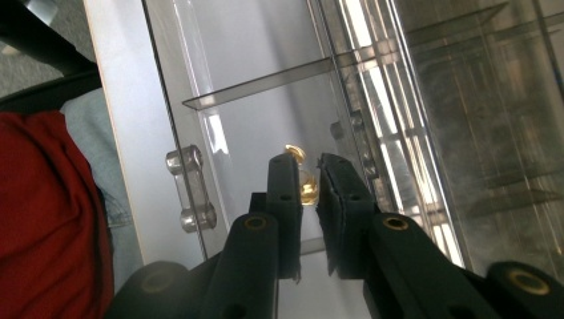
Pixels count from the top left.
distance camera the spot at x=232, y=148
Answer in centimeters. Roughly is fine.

20

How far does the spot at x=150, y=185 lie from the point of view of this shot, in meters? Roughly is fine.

0.21

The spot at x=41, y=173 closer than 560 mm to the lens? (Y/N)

Y.

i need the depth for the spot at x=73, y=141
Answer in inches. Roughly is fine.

13

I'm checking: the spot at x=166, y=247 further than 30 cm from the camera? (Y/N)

N.

